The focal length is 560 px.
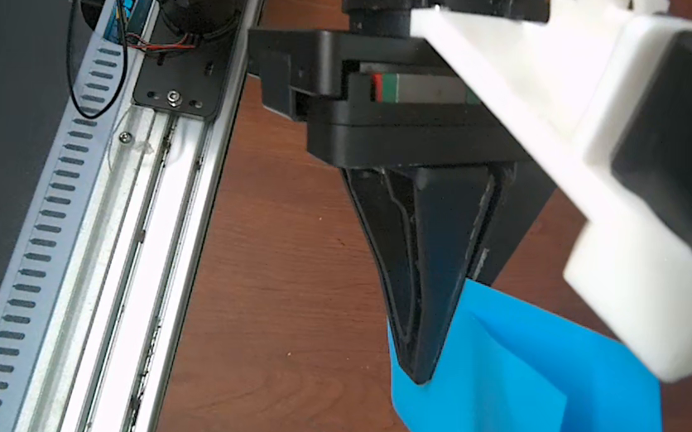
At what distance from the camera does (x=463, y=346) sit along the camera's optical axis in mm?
172

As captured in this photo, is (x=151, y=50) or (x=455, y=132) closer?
(x=455, y=132)

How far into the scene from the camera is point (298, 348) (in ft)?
1.59

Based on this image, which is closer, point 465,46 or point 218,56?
point 465,46

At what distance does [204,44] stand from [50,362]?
0.27 m

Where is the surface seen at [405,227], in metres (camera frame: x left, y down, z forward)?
(-0.020, 0.003, 0.181)

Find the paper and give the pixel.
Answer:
(513, 424)

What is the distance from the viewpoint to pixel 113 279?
0.49 meters

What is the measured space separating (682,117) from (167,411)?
1.499 ft

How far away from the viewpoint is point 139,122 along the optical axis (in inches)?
20.67

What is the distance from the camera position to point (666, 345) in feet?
0.30

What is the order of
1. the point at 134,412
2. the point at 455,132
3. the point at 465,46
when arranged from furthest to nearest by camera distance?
the point at 134,412
the point at 455,132
the point at 465,46

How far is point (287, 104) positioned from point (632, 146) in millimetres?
97

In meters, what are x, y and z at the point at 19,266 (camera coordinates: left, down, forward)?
(0.244, 0.034, 0.495)

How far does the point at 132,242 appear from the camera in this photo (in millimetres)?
504

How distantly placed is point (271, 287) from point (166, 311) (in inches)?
3.20

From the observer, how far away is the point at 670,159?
0.09 m

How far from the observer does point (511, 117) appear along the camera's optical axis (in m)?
0.11
